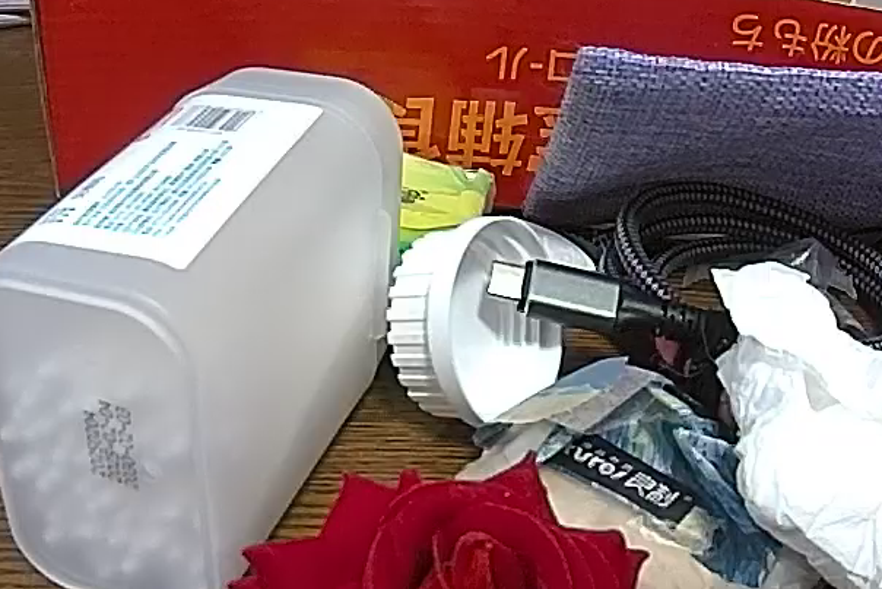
To remove the purple pouch from the shot by discarding one half, left or right, which half goes?
Answer: right
Which border of the frame, right or left, lies furthest from the purple pouch?
Answer: left
